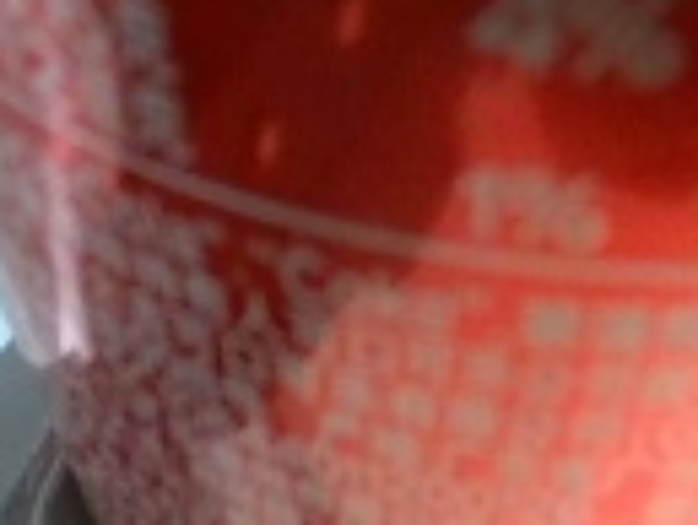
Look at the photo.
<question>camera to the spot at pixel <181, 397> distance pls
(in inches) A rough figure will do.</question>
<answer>2 inches</answer>
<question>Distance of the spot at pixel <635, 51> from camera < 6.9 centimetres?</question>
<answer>Yes</answer>
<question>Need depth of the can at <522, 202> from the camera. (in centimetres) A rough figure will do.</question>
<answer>4 centimetres</answer>
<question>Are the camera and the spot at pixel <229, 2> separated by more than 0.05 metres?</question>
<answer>No</answer>
